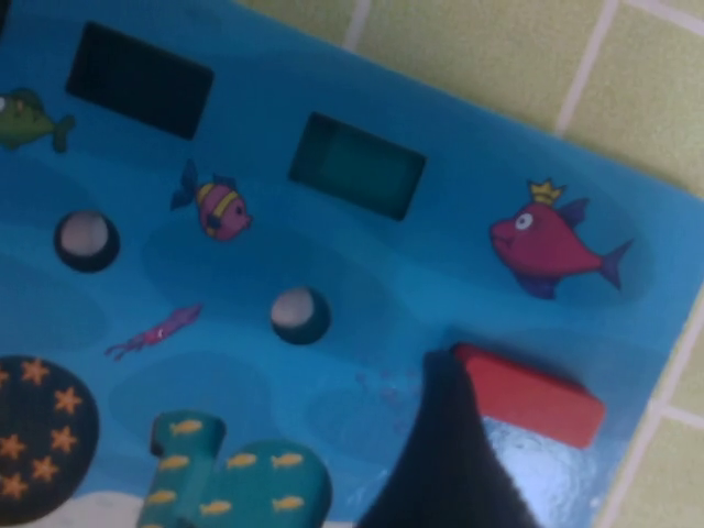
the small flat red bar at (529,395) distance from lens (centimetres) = 14.9
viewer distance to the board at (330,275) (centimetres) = 14.8
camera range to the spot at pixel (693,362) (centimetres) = 16.0
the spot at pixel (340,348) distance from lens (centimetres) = 15.1
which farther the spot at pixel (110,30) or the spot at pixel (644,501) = spot at pixel (644,501)
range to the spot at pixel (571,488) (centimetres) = 16.0
